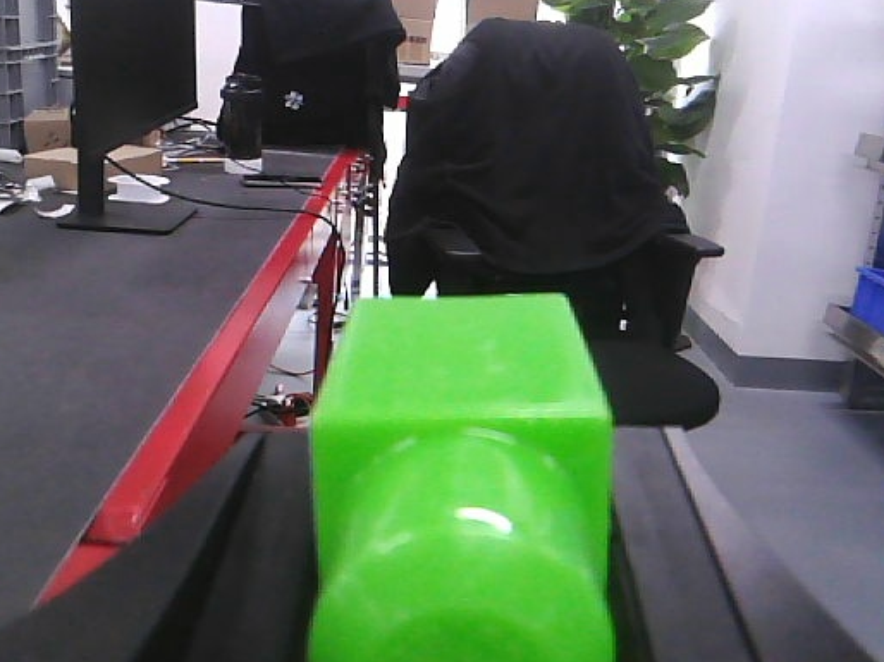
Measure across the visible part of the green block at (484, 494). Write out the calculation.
Real span ≈ 3.0 cm
Edges: (313, 494), (613, 494)
Apparent span = 613 − 313 = 300 px
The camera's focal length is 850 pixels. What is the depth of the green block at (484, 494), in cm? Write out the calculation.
Depth = focal length × real span ÷ apparent span = 850 × 3.0 ÷ 300 = 8.5 cm
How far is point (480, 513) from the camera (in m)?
0.076
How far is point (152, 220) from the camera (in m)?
1.368
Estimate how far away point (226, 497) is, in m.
0.096
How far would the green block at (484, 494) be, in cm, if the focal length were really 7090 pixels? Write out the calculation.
Depth = focal length × real span ÷ apparent span = 7090 × 3.0 ÷ 300 = 70.9 cm
